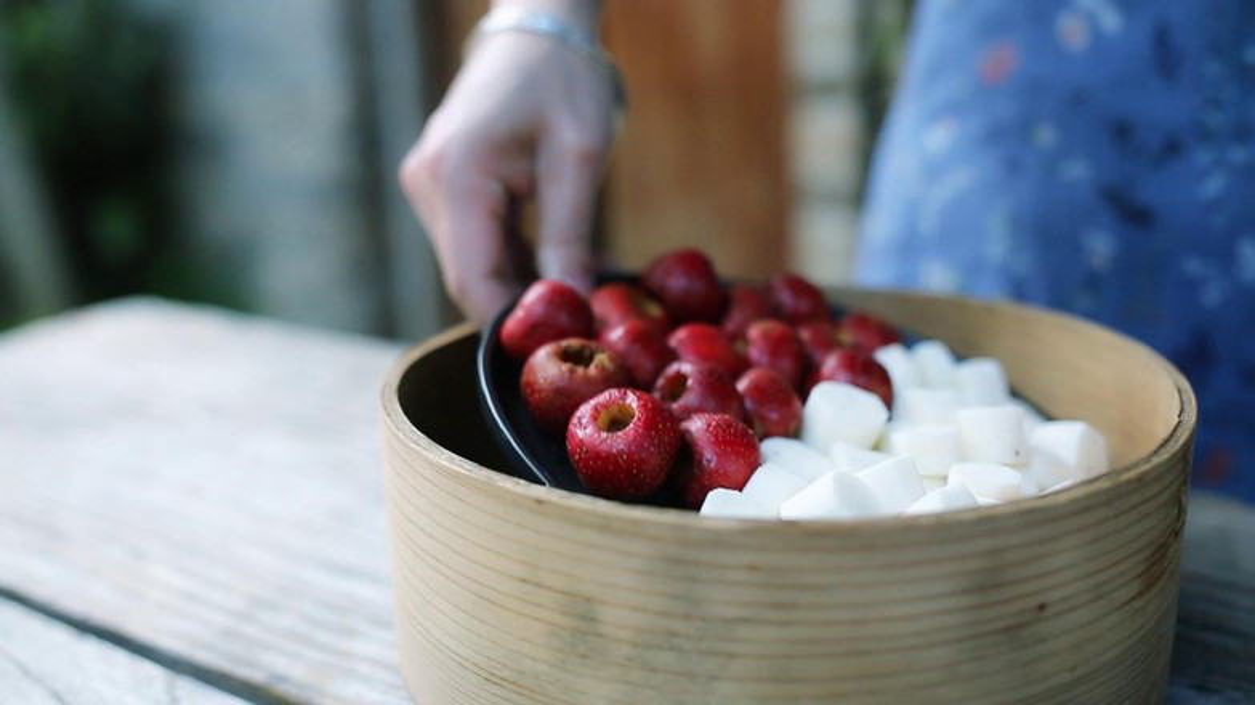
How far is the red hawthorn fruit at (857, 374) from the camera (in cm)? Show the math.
Opposite edges: (814, 371), (893, 394)
Real size ≈ 2.2 cm
Size in the image = √((893 − 814)² + (394 − 371)²) = 82 px
Focal length ≈ 1950 px
Depth = focal length × real size ÷ size in the image = 1950 × 2.2 ÷ 82 = 52.3 cm
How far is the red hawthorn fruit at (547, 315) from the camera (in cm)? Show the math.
Opposite edges: (499, 336), (590, 305)
Real size ≈ 2.6 cm
Size in the image = √((590 − 499)² + (336 − 305)²) = 96 px
Depth = focal length × real size ÷ size in the image = 1950 × 2.6 ÷ 96 = 52.8 cm
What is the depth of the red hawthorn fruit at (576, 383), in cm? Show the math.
Opposite edges: (531, 415), (615, 353)
Real size ≈ 2.6 cm
Size in the image = √((615 − 531)² + (415 − 353)²) = 104 px
Depth = focal length × real size ÷ size in the image = 1950 × 2.6 ÷ 104 = 48.8 cm
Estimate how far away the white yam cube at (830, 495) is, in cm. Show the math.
Opposite edges: (779, 511), (882, 510)
Real size ≈ 2.3 cm
Size in the image = √((882 − 779)² + (511 − 510)²) = 103 px
Depth = focal length × real size ÷ size in the image = 1950 × 2.3 ÷ 103 = 43.5 cm
